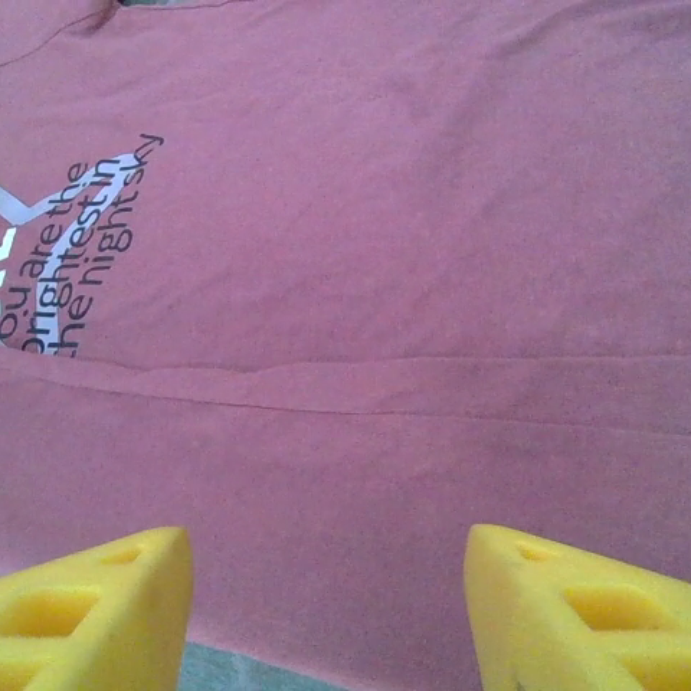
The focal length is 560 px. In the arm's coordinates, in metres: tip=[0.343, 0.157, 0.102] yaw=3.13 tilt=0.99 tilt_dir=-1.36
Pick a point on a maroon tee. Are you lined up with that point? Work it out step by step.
Maroon tee: at (435, 216)
Going straight down, the gripper lands at: (421, 593)
Error right in the image ≈ 0.017 m
Error up in the image ≈ 0.134 m
Image right, in the arm's axes = (cos(yaw), sin(yaw)) = (cos(3.13), sin(3.13)) = (-1.000, 0.012)
Image up, in the arm's axes = (-sin(yaw), cos(yaw)) = (-0.012, -1.000)
Move = error right × image right + error up × image up = 0.017 × (-1.000, 0.012) + 0.134 × (-0.012, -1.000) = (-0.019, -0.134) m
Target = tip + move = (0.343, 0.157) + (-0.019, -0.134) = (0.324, 0.023) m
Distance to move = √((-0.019)² + (-0.134)²) = 0.135 m
Lined up (within 0.02 m)? 0.135 ≥ 0.02, so no
